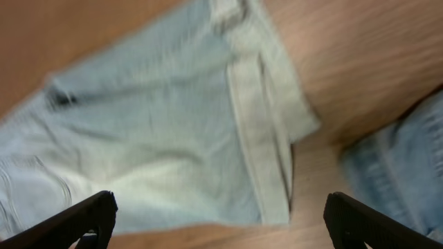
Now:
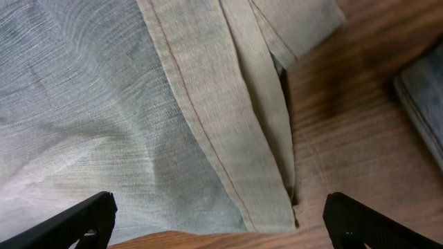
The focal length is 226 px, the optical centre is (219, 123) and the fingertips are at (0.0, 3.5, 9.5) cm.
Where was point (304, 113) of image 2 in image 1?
[298, 164]
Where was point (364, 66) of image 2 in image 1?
[328, 144]
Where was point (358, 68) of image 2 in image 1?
[325, 145]
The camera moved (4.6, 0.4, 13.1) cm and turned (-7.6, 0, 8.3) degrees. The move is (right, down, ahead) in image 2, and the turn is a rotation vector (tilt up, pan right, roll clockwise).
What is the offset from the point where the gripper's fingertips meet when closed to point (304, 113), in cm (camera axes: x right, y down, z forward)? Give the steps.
Same point in image 1: (298, 164)
Lens distortion: small
With the camera's turn undone = (298, 164) rotated by (7.6, 0, -8.3) degrees = (300, 122)
Disparity in y = 122 - 113 = 9 px, too small to triangulate
Depth by eye ~ 12.8 cm
Right of the camera = (x - centre x) * depth / focal length = (304 - 219) * 12.8 / 226 = 4.8 cm
Down from the camera = (y - centre y) * depth / focal length = (113 - 123) * 12.8 / 226 = -0.6 cm
Offset = (right, down, depth) - fingertips = (4.8, -0.6, 12.8) - (0.0, 3.5, 9.5) = (4.8, -4.1, 3.3) cm
Is that point where the fingertips would close? no
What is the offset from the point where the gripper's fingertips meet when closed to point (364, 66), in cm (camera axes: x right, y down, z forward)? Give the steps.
Same point in image 1: (328, 144)
Lens distortion: small
With the camera's turn undone = (328, 144) rotated by (7.6, 0, -8.3) degrees = (328, 98)
Disparity in x = 328 - 364 = -36 px
Pixels from centre = 328 - 219 = 109 px
Depth = (focal length * move right - pixels from centre * move ahead) / disparity = (226 * 4.6 - 109 * 13.1) / (-36) = (1039.6 - 1427.9) / (-36) = -388.3 / (-36) = 10.8 cm
Right of the camera = (x - centre x) * depth / focal length = (364 - 219) * 10.8 / 226 = 6.9 cm
Down from the camera = (y - centre y) * depth / focal length = (66 - 123) * 10.8 / 226 = -2.7 cm
Offset = (right, down, depth) - fingertips = (6.9, -2.7, 10.8) - (0.0, 3.5, 9.5) = (6.9, -6.2, 1.3) cm
Is that point where the fingertips would close? no
